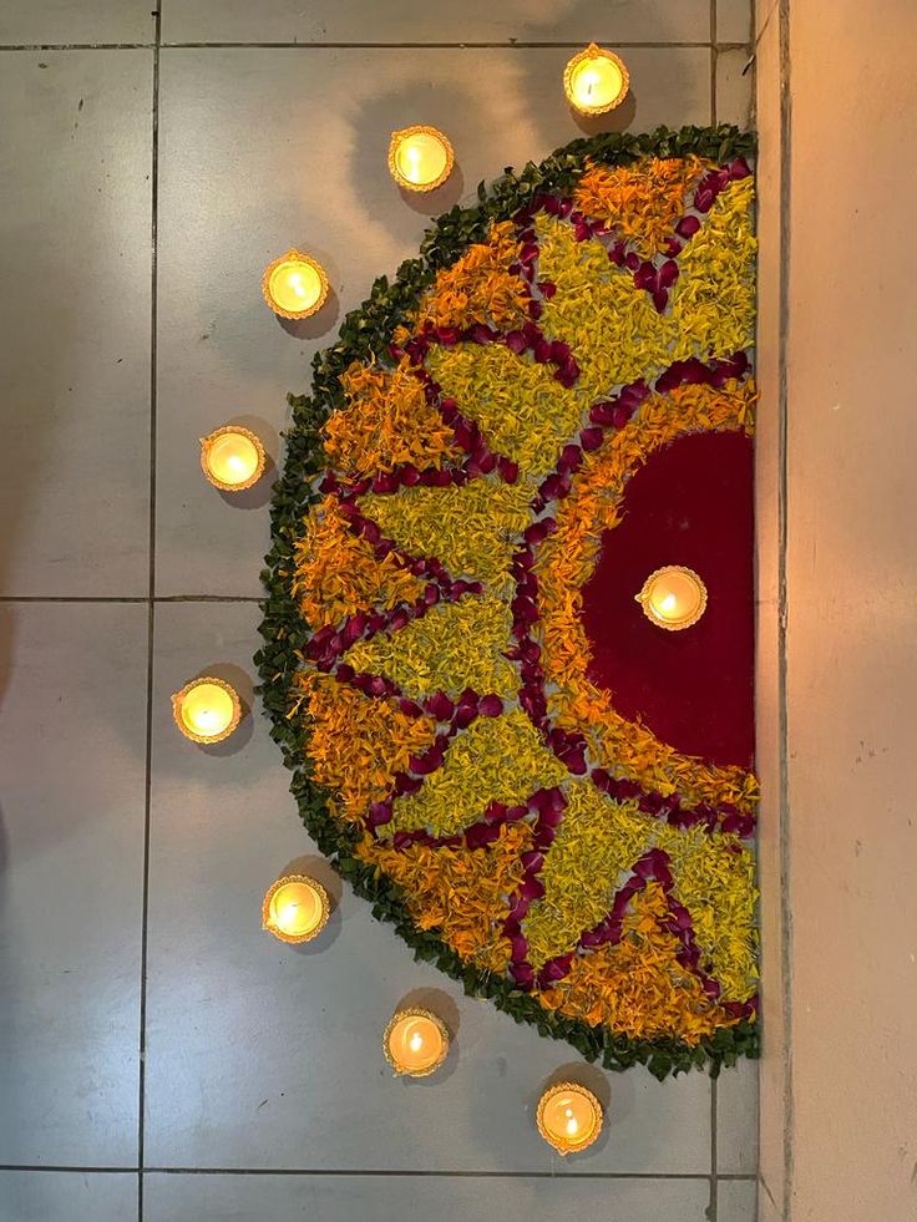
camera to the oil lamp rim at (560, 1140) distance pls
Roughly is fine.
1.3 metres
